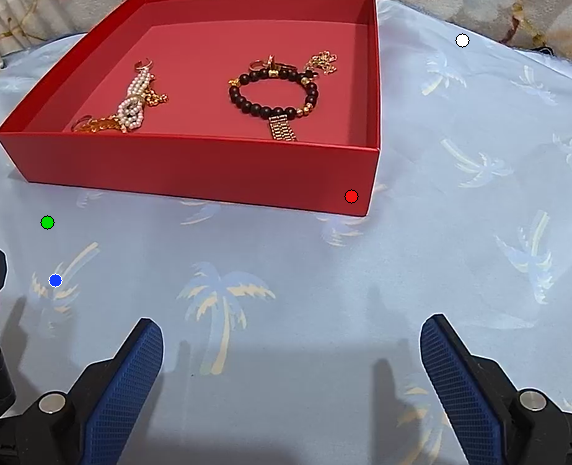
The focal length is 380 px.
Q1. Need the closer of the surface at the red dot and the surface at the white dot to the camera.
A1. The closer one is the surface at the red dot.

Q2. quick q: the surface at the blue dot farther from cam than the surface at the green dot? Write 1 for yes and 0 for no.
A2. 0

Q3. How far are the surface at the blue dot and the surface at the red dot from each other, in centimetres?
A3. Approximately 15.9 cm.

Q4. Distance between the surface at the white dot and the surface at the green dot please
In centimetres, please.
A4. The distance is about 36.3 cm.

